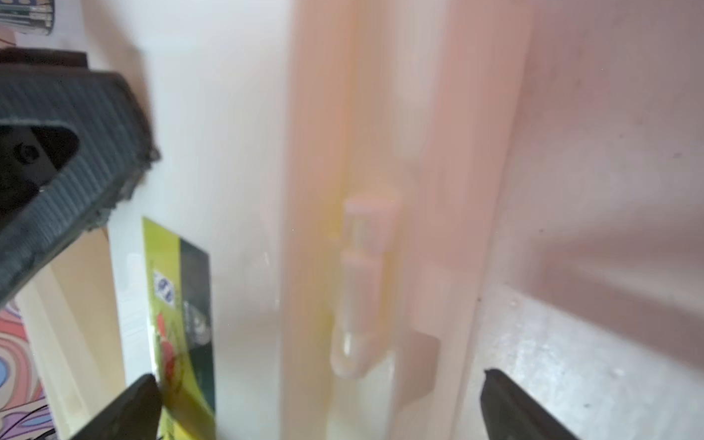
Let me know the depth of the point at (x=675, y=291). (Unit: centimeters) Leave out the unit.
10.2

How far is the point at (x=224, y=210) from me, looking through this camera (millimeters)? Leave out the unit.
65

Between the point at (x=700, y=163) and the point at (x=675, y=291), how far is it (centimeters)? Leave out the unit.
3.4

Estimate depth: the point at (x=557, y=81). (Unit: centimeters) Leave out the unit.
10.5

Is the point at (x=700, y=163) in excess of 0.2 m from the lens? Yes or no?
no

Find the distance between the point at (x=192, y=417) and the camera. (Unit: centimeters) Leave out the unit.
9.0

